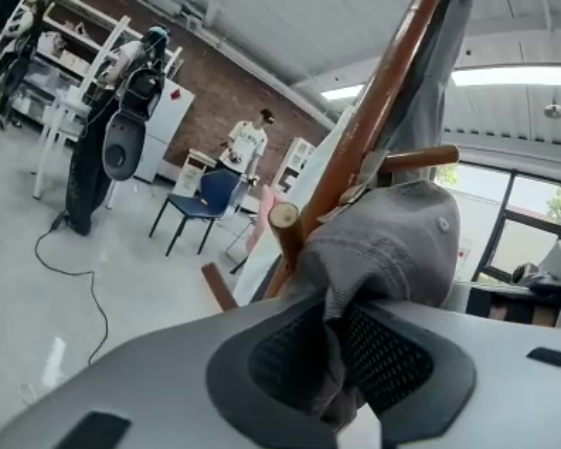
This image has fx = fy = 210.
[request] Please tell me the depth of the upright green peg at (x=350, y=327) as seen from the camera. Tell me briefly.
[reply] I can't tell, because I don't see any upright green peg.
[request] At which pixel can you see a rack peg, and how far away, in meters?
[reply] (x=284, y=218), 0.12 meters
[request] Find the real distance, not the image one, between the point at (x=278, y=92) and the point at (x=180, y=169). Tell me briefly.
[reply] About 2.34 meters.
